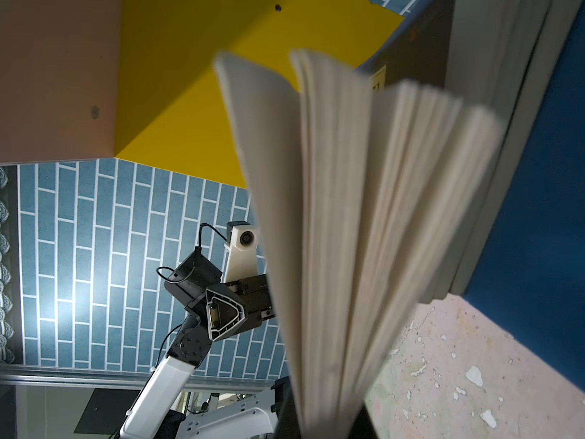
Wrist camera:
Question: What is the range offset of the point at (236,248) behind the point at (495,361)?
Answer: 12.7 cm

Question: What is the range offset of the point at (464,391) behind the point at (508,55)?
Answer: 15.8 cm

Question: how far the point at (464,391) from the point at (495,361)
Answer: 5.5 cm

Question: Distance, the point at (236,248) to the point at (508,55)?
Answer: 32.1 cm

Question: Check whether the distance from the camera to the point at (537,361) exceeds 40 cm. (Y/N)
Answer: N

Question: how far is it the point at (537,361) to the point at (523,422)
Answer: 5.2 cm

